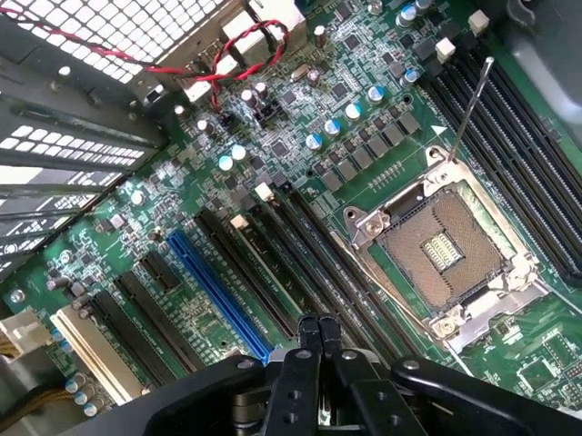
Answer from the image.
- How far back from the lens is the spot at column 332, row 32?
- 19.6 centimetres
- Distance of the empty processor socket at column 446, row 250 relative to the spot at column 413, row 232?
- 2.2 centimetres
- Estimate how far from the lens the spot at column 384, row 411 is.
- 7.7 centimetres
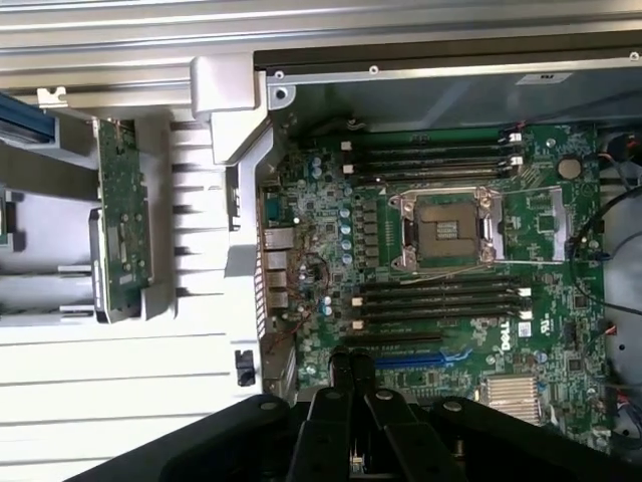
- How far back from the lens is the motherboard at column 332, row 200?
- 36.1 centimetres
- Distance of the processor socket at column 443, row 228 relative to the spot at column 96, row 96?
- 35.5 centimetres
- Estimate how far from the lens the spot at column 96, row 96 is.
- 38.0 centimetres
